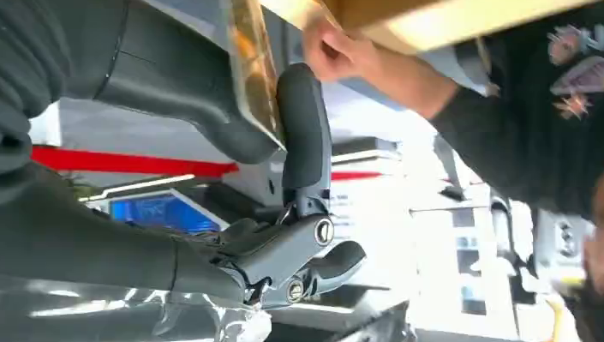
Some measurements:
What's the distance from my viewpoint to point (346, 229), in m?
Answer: 5.405 meters, roughly.
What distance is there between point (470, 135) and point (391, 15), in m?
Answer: 0.536 meters
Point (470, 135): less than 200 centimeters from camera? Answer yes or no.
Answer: yes
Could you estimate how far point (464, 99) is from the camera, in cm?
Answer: Roughly 68.3 centimeters.
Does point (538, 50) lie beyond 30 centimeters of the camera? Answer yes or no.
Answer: yes
